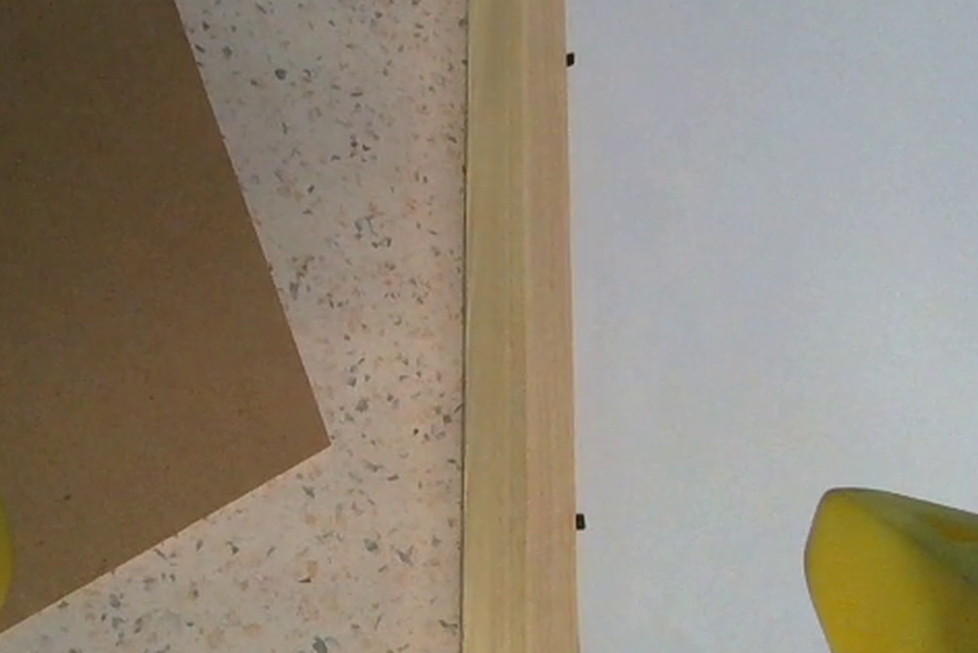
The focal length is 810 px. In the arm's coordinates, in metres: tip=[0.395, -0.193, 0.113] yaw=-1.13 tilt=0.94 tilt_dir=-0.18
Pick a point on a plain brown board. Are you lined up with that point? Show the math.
Plain brown board: pixel (1, 266)
Spot straight below the gripper: (112, 484)
Error right in the picture ≈ -0.027 m
Error up in the picture ≈ 0.043 m
Picture right, in the arm's axes = (cos(yaw), sin(yaw)) = (cos(-1.13), sin(-1.13)) = (0.427, -0.904)
Picture up, in the arm's axes = (-sin(yaw), cos(yaw)) = (0.904, 0.427)
Move = error right * picture right + error up * picture up = -0.027 * (0.427, -0.904) + 0.043 * (0.904, 0.427) = (0.027, 0.043) m
New position = tip + move = (0.395, -0.193) + (0.027, 0.043) = (0.422, -0.150) m
Length of the move = sqrt(0.027^2 + 0.043^2) = 0.051 m
Lined up (within 0.02 m)? 0.051 >= 0.02, so no
